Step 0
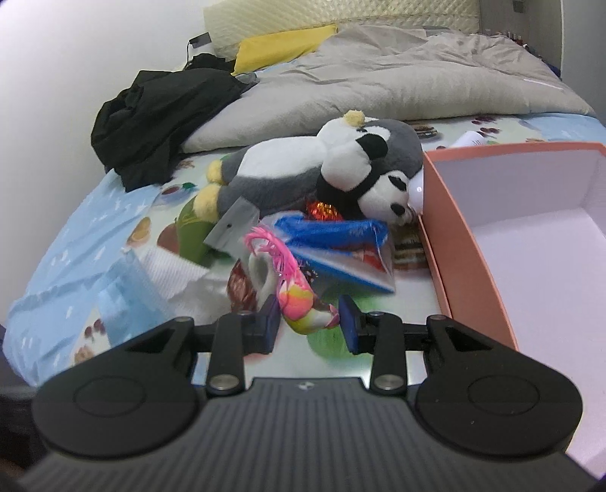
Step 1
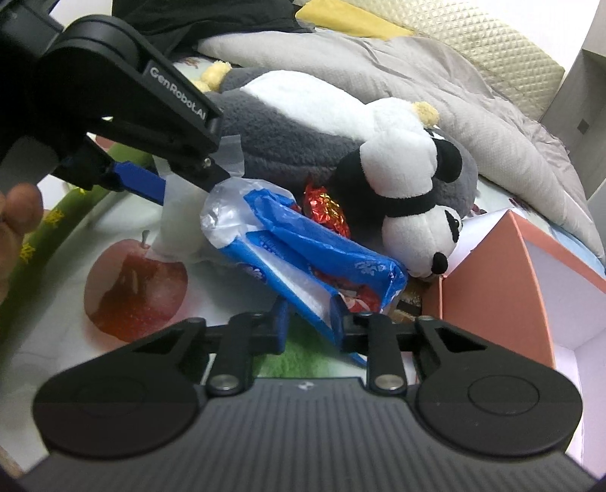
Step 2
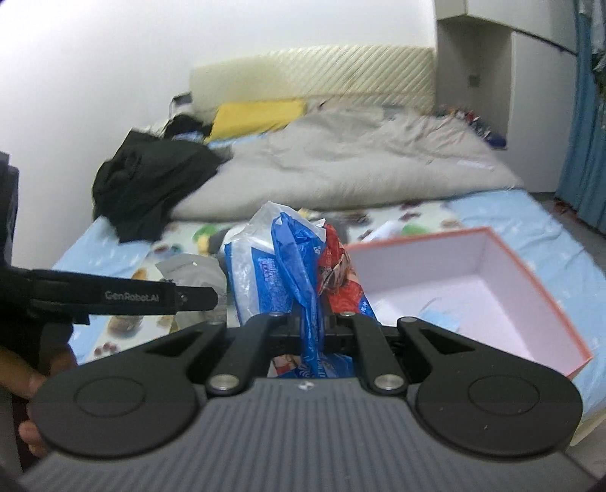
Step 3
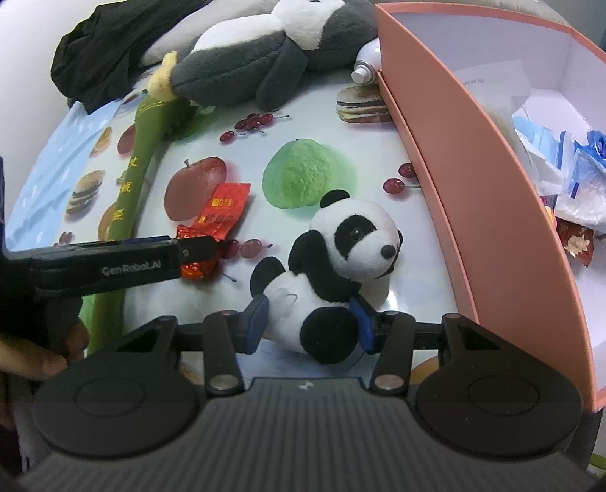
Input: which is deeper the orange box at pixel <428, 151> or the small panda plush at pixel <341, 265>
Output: orange box
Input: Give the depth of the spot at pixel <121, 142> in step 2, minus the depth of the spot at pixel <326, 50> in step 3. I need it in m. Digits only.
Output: 1.335
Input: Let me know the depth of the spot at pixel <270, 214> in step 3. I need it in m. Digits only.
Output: 0.251
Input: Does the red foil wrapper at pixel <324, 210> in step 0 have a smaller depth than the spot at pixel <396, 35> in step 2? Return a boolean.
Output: True
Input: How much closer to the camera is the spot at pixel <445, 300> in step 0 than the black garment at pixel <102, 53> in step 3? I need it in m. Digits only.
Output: 0.212
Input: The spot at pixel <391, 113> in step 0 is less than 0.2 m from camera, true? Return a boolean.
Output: False
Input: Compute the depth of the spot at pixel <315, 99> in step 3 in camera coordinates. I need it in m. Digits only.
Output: 0.327
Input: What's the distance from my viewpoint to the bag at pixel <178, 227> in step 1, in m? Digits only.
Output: 0.182
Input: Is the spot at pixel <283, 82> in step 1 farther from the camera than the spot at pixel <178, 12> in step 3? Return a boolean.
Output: False
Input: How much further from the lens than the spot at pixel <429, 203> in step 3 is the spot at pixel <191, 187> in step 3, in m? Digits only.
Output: 0.082
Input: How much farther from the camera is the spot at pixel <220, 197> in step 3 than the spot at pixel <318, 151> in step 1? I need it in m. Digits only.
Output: 0.042
